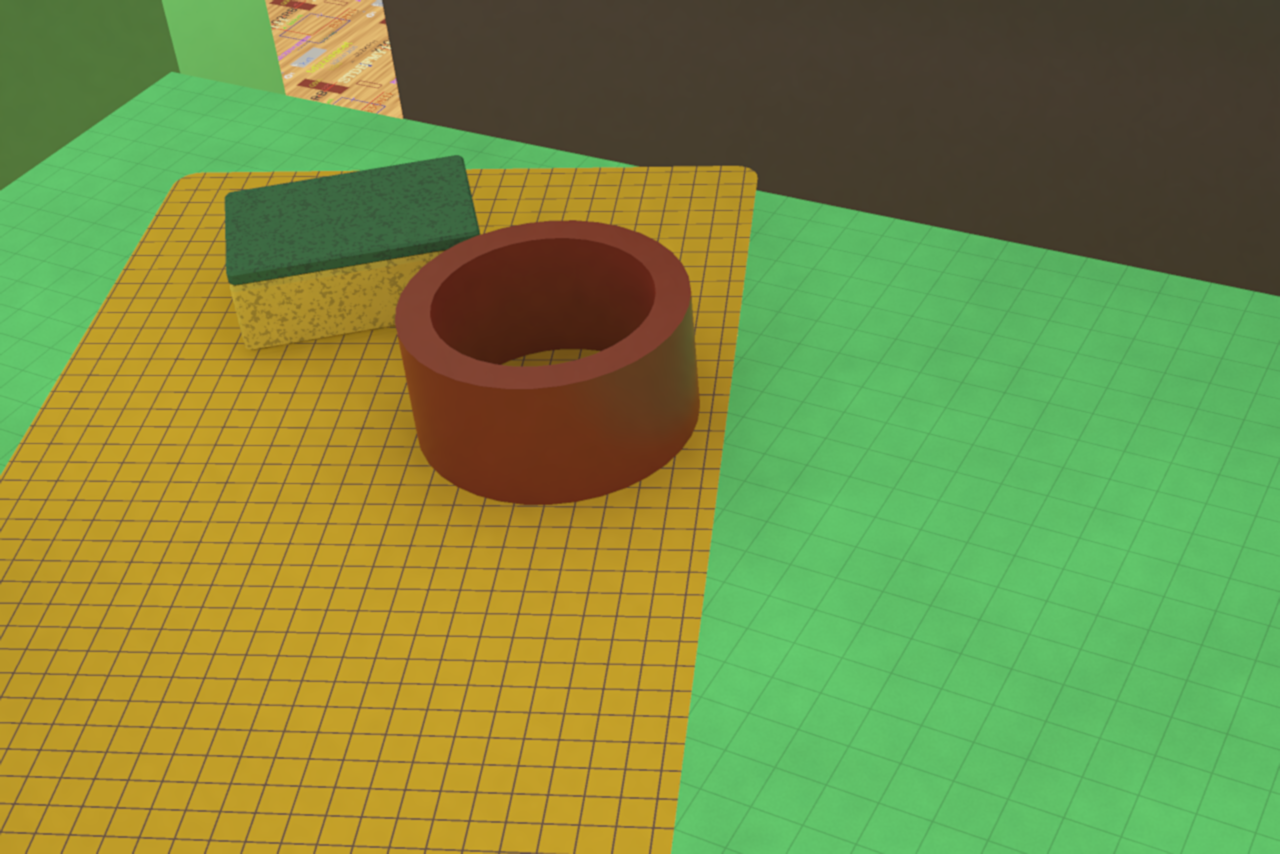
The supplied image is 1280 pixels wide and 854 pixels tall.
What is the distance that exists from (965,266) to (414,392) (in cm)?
22.1

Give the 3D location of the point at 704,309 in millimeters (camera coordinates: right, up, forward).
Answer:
(24, 44, 701)

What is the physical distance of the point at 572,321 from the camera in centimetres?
68.0

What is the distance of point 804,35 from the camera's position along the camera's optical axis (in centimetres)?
92.8

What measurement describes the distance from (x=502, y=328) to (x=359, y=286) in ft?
0.19

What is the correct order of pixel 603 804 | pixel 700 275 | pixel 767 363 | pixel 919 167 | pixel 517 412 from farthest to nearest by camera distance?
1. pixel 919 167
2. pixel 700 275
3. pixel 767 363
4. pixel 517 412
5. pixel 603 804

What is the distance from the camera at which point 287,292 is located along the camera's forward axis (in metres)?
0.69

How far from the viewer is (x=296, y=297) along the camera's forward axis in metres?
0.69

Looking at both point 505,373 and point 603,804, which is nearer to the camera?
point 603,804

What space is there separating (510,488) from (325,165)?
9.95 inches

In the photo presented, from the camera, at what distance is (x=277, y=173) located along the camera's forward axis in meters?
0.81

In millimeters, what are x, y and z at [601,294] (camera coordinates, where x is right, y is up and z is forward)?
(-14, 47, 668)

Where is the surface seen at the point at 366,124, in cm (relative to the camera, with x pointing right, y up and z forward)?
(-12.2, 13.5, 83.7)

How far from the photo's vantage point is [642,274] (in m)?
0.65

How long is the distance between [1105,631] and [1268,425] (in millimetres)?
116

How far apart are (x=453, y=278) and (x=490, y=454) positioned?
73mm

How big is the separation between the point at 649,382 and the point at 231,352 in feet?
0.61

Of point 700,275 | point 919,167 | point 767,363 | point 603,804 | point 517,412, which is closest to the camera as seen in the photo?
point 603,804

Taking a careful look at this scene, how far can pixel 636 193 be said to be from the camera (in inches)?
30.34

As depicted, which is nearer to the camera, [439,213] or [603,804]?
[603,804]

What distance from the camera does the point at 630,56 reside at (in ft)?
3.24

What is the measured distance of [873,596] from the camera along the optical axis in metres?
0.57
